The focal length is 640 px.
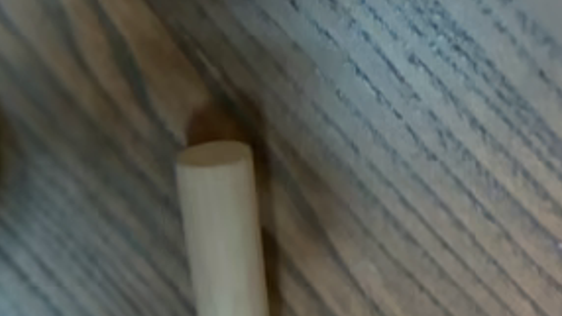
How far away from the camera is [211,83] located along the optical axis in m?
0.127

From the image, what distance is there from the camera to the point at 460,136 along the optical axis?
5.55 inches

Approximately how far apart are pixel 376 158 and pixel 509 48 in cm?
3.6

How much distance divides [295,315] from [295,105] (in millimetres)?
49

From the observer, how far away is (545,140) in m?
0.145

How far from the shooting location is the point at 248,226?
0.125m

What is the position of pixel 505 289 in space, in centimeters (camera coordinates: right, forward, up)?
(5.2, 15.5, -3.1)

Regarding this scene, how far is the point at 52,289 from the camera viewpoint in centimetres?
13.4

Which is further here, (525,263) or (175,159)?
(525,263)

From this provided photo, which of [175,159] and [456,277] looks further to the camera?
[456,277]

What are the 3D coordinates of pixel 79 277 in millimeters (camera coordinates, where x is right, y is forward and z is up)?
(-43, 135, -26)

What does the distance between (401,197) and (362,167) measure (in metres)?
0.012

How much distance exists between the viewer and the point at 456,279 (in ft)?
0.498

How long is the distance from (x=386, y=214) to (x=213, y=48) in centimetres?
5.3

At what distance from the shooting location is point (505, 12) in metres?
0.134

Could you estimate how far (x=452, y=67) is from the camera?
13.6 cm

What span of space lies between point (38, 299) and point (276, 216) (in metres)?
0.054

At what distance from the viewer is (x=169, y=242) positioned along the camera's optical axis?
0.136 m

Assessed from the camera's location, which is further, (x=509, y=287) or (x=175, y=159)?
(x=509, y=287)

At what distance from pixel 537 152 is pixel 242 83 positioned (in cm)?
6.8

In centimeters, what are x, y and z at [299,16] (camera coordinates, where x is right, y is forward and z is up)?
(0.3, 12.6, 2.8)
